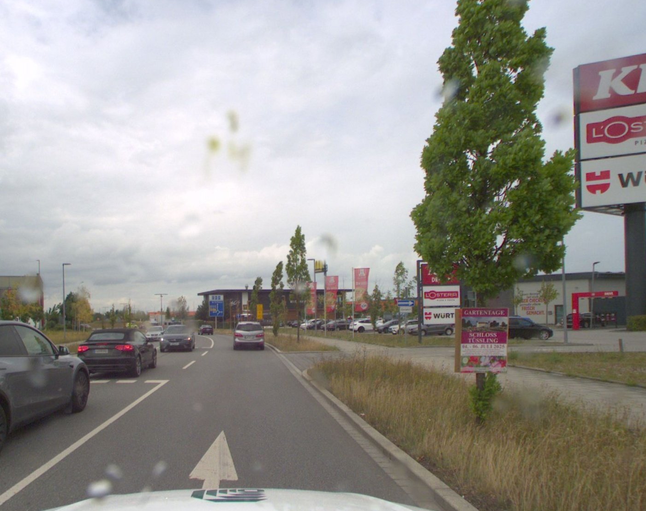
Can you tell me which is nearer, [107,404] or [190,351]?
[107,404]

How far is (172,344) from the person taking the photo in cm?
2205

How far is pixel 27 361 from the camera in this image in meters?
5.19

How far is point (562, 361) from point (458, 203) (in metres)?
10.8

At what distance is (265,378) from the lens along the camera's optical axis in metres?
12.0

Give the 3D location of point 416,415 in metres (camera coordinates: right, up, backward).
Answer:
(1.22, -2.17, -6.31)

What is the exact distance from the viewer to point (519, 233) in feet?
19.8

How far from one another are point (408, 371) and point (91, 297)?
2431 inches

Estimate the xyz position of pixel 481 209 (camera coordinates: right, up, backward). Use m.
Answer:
(1.98, 0.55, -6.71)

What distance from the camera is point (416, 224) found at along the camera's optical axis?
7019 millimetres

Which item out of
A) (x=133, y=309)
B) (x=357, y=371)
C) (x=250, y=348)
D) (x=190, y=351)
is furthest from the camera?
(x=133, y=309)

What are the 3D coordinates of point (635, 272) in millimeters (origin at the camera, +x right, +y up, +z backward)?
(22288, -1677, -39470)

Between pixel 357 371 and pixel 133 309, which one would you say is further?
pixel 133 309

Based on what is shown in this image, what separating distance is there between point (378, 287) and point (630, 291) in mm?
17877

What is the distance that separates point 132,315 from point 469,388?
62.2 meters

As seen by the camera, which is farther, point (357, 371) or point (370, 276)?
point (370, 276)

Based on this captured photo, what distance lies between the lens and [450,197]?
20.7ft

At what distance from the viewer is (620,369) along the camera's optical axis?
43.1 ft

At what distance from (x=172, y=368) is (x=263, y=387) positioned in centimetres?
522

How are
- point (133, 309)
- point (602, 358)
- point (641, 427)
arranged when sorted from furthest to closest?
point (133, 309)
point (602, 358)
point (641, 427)

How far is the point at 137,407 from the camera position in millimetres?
7361

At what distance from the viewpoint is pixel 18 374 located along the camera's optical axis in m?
4.84

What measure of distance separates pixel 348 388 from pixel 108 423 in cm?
456
